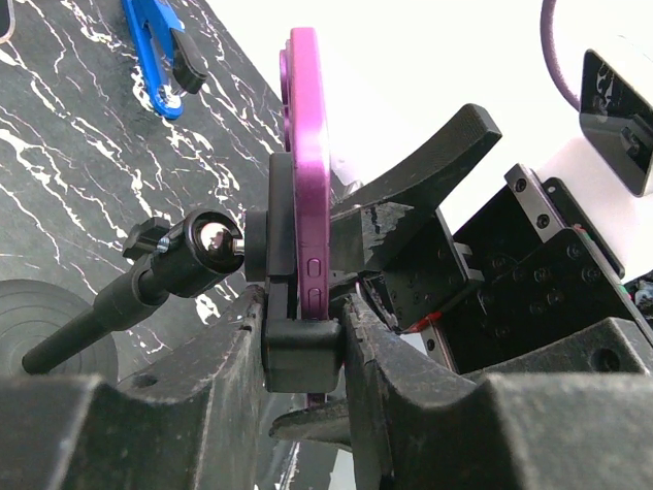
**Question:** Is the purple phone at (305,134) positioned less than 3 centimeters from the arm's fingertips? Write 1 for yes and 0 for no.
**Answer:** 0

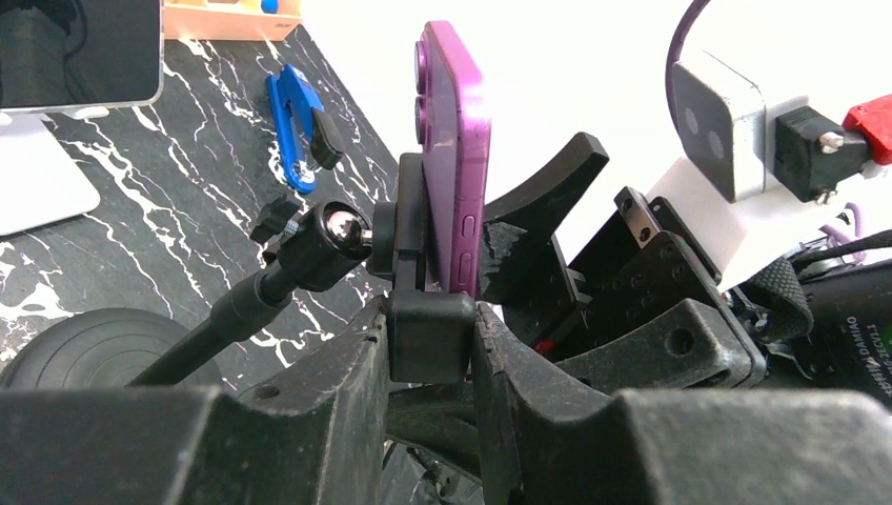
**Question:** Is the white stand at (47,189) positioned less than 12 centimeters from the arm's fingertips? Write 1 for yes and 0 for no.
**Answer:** 0

